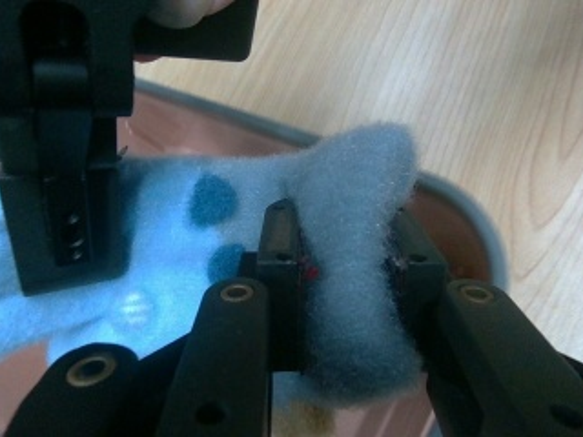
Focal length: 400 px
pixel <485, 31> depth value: 235 mm
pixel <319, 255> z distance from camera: 84 mm
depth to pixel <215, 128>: 207 mm
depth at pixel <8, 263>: 100 mm
